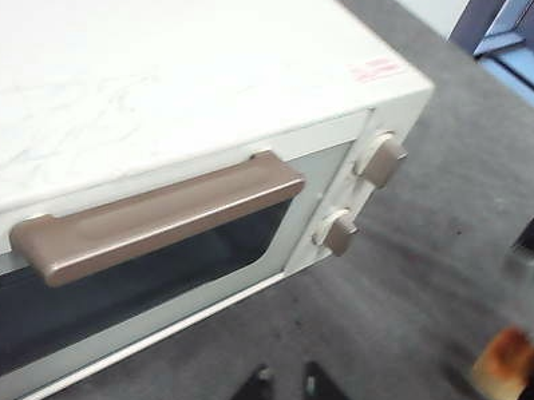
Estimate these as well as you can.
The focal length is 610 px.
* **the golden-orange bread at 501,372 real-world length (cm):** 6
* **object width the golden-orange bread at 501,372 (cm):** 4
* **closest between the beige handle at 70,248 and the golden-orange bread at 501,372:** beige handle
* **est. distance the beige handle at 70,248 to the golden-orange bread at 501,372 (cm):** 35
